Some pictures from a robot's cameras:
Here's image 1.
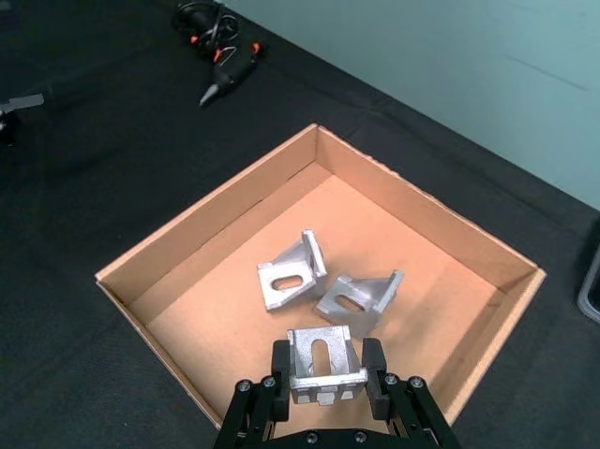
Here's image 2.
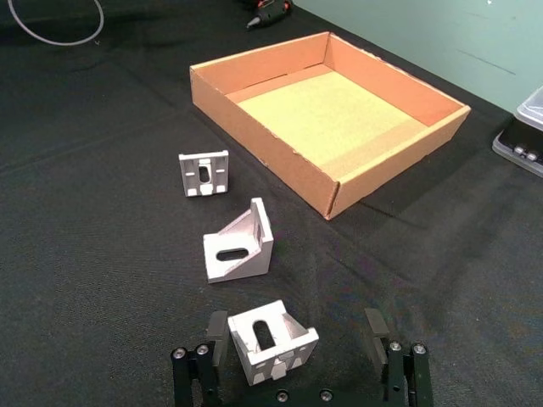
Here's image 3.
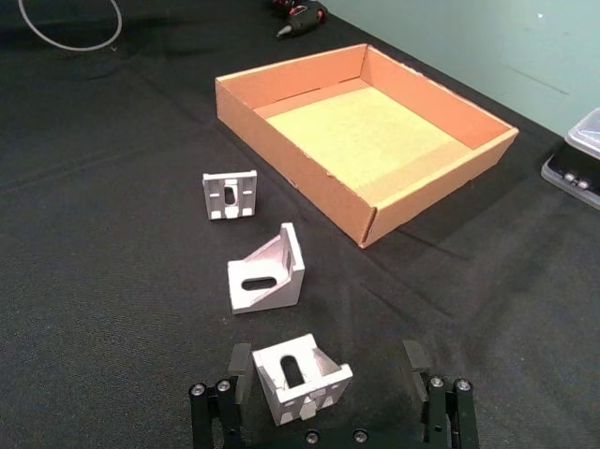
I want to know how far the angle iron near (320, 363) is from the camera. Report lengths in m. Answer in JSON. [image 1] {"answer_m": 0.234}
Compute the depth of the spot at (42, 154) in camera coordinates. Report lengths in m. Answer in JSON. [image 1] {"answer_m": 0.333}
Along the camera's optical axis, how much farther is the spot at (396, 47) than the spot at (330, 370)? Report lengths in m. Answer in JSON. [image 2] {"answer_m": 0.583}
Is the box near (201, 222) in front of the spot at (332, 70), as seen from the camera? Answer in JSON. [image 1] {"answer": true}
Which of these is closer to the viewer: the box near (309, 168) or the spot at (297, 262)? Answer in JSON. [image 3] {"answer": "spot at (297, 262)"}
